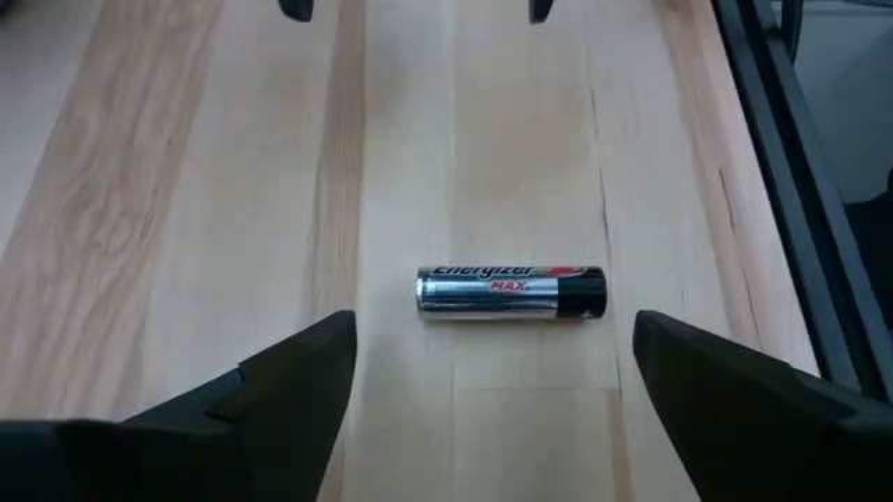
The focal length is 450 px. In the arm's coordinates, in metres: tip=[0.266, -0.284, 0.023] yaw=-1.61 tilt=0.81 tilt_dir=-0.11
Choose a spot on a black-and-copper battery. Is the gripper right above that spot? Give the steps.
Black-and-copper battery: at (461, 292)
Spot straight below the gripper: (483, 352)
Gap right in the image: about -0.008 m
Gap up in the image: about 0.013 m
Image right, in the arm's axes = (cos(yaw), sin(yaw)) = (cos(-1.61), sin(-1.61)) = (-0.039, -0.999)
Image up, in the arm's axes = (-sin(yaw), cos(yaw)) = (0.999, -0.039)
Move = gap right * image right + gap up * image up = -0.008 * (-0.039, -0.999) + 0.013 * (0.999, -0.039) = (0.013, 0.007) m
Target = tip + move = (0.266, -0.284) + (0.013, 0.007) = (0.279, -0.277) m
Distance to move = sqrt(0.013^2 + 0.007^2) = 0.015 m
Lined up (within 0.02 m)? 0.015 < 0.02, so yes
